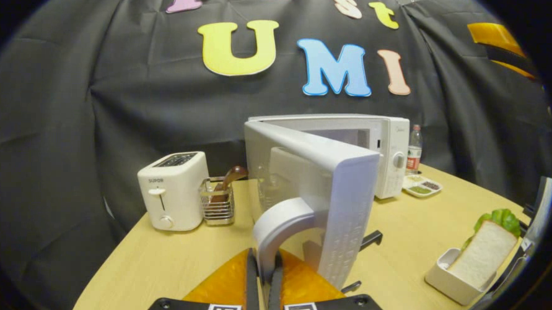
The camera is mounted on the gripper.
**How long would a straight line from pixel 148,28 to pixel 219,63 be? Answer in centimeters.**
44.5

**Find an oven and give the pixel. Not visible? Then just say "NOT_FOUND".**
389,151

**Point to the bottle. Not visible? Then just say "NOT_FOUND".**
413,150

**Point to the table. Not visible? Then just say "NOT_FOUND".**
154,262

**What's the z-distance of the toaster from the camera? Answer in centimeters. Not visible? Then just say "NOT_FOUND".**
38.1

